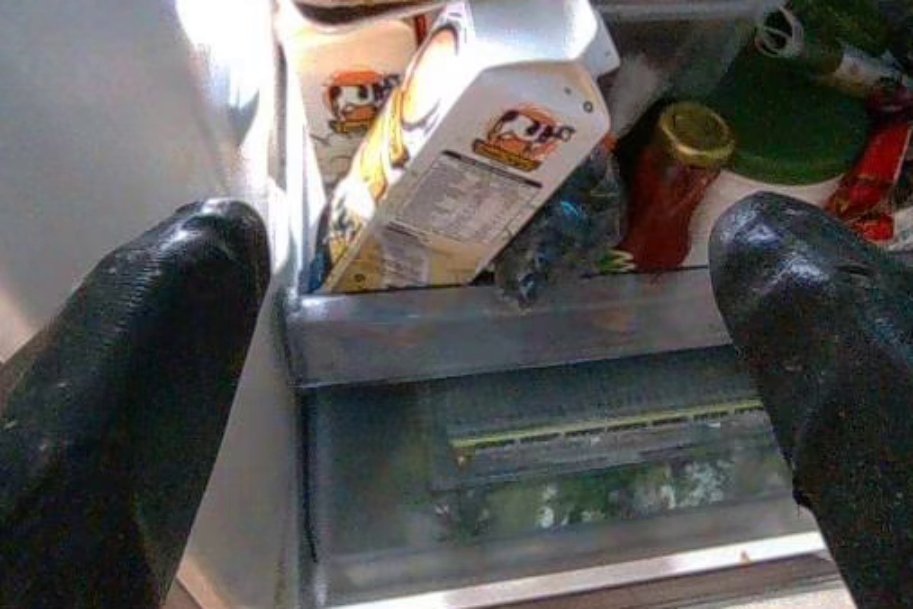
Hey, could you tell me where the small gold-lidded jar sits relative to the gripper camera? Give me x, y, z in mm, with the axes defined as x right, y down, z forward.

[110, -13, 366]

